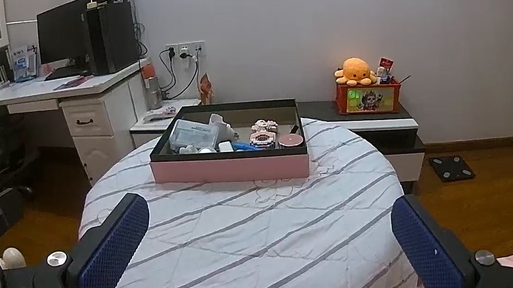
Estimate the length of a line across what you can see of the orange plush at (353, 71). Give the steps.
Real size ≈ 19.8 cm
Opposite edges: (335, 71), (373, 71)
Apparent size = 373 − 335 = 38 px
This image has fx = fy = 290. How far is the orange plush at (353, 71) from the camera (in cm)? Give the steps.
Distance from the camera = focal length × real size ÷ apparent size = 290 × 19.8 ÷ 38 = 151.1 cm
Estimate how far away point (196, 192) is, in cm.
47.4
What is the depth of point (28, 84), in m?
1.52
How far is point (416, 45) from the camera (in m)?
1.51
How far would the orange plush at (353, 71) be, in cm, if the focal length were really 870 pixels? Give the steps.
Distance from the camera = focal length × real size ÷ apparent size = 870 × 19.8 ÷ 38 = 453.3 cm
